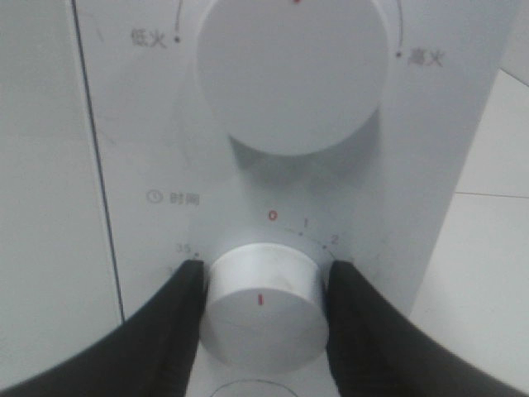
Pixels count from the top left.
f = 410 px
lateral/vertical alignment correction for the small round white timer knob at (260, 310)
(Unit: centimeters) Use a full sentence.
For the TCP to aim directly at the small round white timer knob at (260, 310), the required in-plane correction is 0.6 centimeters to the left and 0.8 centimeters up.
